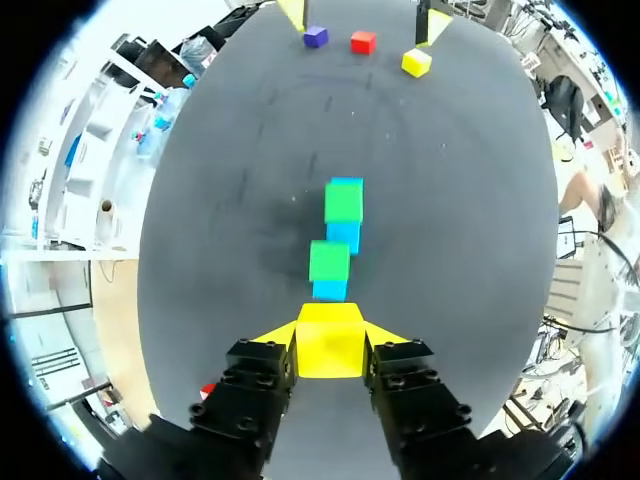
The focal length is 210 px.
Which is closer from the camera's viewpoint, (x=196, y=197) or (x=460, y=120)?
(x=460, y=120)

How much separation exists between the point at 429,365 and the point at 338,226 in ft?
0.481

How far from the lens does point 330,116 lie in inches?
8.98

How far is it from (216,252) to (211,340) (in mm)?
127

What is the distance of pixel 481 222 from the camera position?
0.659 feet

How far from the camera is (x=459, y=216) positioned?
8.08 inches

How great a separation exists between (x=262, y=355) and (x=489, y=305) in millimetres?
258

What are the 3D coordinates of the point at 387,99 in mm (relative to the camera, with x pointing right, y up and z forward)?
(75, 189, 219)

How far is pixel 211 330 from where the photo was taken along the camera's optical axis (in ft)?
0.788

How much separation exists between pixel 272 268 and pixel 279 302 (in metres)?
0.040

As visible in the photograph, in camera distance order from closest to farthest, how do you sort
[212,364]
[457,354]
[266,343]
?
[266,343], [457,354], [212,364]

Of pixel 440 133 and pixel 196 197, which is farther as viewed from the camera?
pixel 196 197

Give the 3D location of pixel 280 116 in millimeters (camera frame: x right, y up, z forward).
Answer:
(-65, 170, 237)

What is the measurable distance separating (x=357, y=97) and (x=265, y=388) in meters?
0.299

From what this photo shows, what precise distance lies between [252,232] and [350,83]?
0.784 ft

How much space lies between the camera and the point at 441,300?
20.5 cm

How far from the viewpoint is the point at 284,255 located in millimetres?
230

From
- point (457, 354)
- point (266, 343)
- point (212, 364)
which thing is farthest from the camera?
point (212, 364)

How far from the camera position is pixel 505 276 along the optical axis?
7.63 inches

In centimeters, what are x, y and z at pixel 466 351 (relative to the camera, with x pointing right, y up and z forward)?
(17.1, -13.4, 19.7)

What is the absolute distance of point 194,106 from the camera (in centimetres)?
26.3

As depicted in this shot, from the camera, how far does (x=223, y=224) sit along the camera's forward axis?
24.1cm
